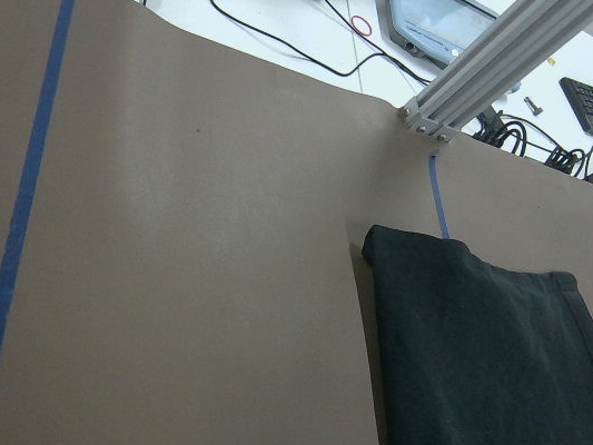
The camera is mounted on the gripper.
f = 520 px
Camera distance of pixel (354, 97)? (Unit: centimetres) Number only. 58.3
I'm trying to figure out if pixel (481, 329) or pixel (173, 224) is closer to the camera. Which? pixel (173, 224)
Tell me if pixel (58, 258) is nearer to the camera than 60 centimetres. yep
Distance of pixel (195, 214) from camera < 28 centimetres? nope
